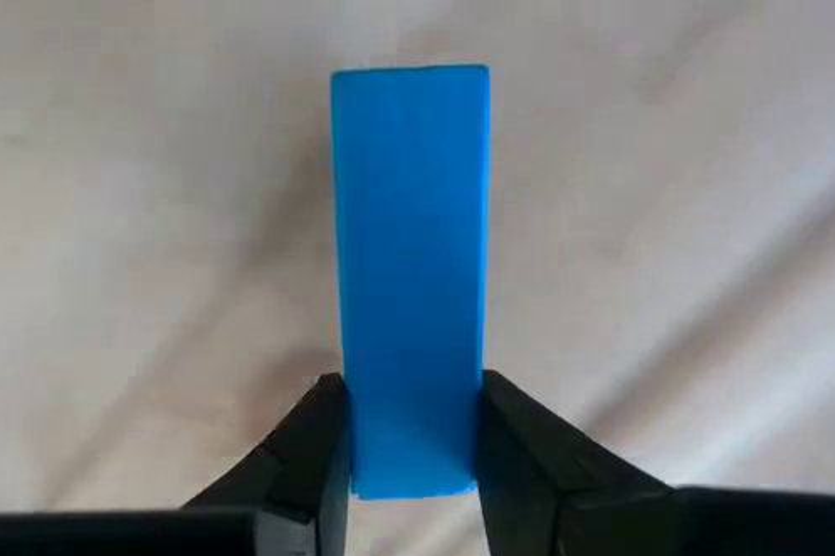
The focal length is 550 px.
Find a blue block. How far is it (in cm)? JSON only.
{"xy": [412, 120], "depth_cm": 8.2}
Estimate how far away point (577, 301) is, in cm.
13.8
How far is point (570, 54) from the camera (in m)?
0.12
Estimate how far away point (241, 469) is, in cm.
6.8
